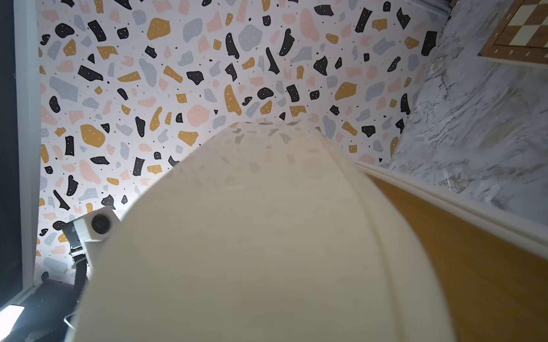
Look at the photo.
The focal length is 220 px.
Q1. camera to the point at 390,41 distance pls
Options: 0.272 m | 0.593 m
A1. 0.593 m

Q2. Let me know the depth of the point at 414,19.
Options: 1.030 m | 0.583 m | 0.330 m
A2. 0.583 m

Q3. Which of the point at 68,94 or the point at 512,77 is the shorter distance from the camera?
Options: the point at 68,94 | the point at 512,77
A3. the point at 512,77

